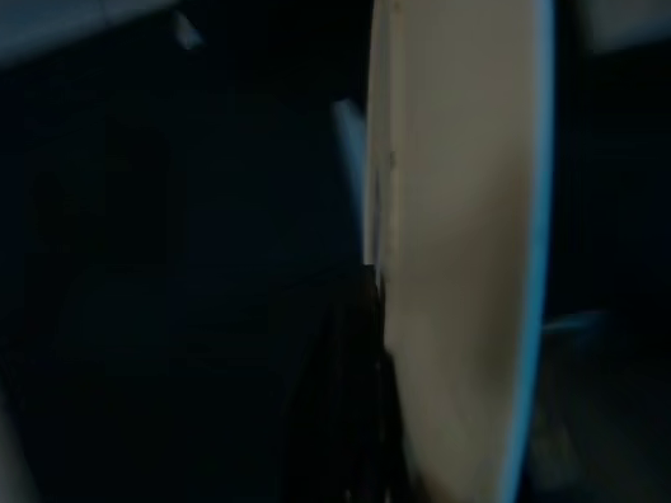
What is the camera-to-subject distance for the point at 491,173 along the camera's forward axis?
0.206 ft

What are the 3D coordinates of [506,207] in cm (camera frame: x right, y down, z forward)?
(2.0, -0.5, 6.0)

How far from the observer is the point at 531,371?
0.058 metres

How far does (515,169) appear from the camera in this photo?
5.9cm

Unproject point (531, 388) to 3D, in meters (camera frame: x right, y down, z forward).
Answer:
(0.023, 0.016, 0.059)

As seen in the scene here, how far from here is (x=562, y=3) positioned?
572mm

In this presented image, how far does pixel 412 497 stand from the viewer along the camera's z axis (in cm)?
7.0

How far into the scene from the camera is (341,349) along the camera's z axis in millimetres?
78

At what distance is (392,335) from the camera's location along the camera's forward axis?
7.9 centimetres

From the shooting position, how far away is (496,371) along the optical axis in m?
0.061

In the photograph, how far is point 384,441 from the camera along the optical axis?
72 millimetres
